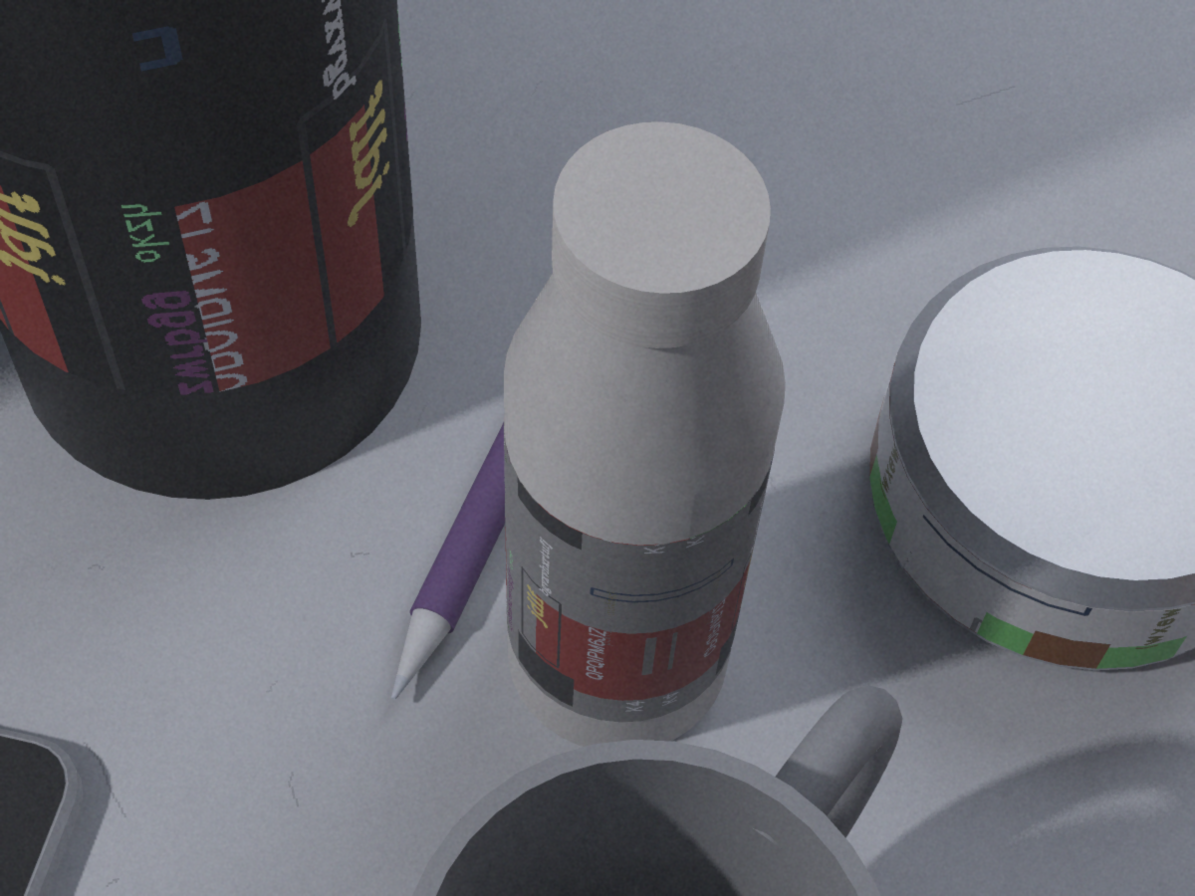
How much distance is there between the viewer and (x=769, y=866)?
0.293 m

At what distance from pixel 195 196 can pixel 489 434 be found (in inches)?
4.30

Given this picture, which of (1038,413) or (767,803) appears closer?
(767,803)

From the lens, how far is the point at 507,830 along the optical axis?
0.919 ft

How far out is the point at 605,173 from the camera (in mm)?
267

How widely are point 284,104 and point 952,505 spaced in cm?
14.7

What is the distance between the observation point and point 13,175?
1.036ft

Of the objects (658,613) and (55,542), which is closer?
(658,613)

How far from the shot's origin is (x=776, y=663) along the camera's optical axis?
38.5 cm

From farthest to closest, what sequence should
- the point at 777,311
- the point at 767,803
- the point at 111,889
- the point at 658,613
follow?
the point at 777,311, the point at 111,889, the point at 658,613, the point at 767,803

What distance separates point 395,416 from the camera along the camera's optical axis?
41.2 cm

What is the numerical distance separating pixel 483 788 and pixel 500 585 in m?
0.044

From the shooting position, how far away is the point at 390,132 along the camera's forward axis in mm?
351

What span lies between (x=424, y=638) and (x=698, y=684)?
5.6cm

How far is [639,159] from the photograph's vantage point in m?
0.269

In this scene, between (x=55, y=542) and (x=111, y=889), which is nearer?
(x=111, y=889)

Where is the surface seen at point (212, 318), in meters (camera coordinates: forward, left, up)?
(0.347, 0.069, 0.023)

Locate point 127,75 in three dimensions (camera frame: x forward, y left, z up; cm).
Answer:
(29.2, 7.1, 5.7)

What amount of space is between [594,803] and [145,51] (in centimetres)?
13.1

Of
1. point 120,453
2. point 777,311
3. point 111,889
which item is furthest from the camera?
point 777,311

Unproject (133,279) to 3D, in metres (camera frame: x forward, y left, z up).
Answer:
(0.335, 0.081, 0.029)

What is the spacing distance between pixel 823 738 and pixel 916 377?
0.362 ft

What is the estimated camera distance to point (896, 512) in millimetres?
385
